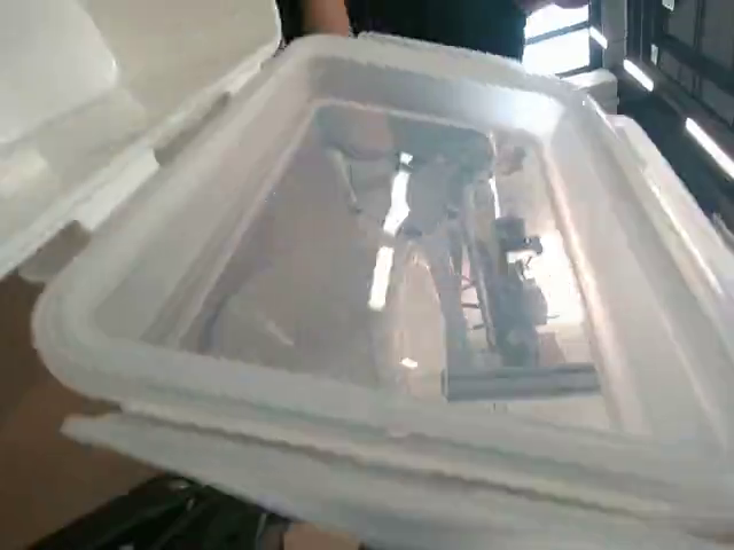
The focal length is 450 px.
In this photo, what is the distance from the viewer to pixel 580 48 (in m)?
4.202

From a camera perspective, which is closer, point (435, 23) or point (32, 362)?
point (32, 362)

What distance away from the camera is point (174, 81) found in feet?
0.691

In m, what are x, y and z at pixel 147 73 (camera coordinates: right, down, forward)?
(-0.124, -0.115, 0.245)

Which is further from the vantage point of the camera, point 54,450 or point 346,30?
point 346,30

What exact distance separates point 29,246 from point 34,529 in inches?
5.96

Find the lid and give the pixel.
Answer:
(390,288)

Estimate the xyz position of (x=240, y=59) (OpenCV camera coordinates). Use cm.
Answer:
(-6.7, -11.4, 22.7)

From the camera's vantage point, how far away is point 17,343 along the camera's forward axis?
18.5cm

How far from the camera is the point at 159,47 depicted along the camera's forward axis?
0.245 meters

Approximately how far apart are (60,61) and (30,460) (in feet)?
0.618

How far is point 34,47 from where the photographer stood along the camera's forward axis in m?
0.208

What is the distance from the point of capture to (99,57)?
0.240 meters

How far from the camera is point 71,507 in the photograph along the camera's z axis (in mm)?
196

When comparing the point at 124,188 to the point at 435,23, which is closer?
the point at 124,188

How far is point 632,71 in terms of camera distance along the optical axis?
4.776 meters

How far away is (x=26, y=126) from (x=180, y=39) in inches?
3.58

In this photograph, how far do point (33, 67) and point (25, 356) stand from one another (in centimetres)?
13.5
